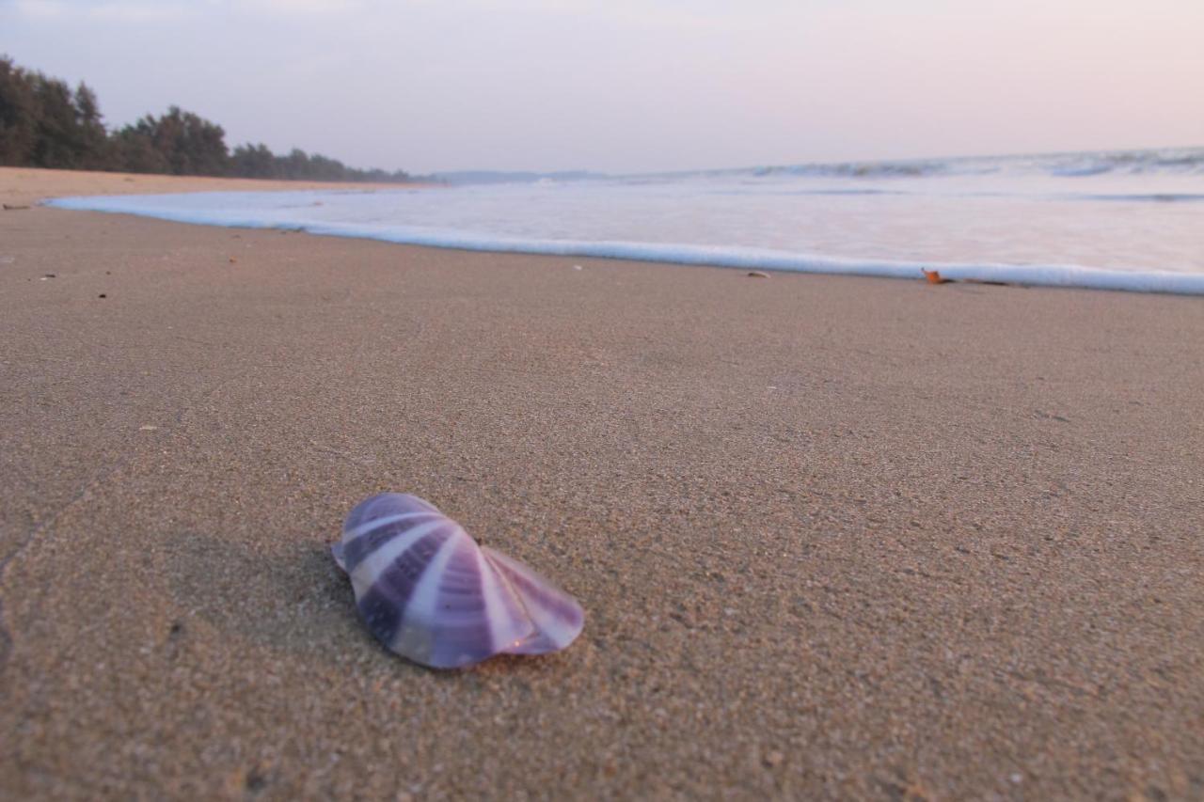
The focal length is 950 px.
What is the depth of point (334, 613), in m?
0.20
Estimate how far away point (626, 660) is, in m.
0.19
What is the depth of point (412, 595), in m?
0.19
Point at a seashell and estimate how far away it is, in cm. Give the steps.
Location: (447, 587)
Opposite edges: (343, 539), (567, 644)
Apparent span = sqrt((567 - 343)**2 + (644 - 539)**2) = 247 px
Actual span ~ 5.0 cm
Depth = focal length * actual span / apparent span = 950 * 5.0 / 247 = 19.2 cm
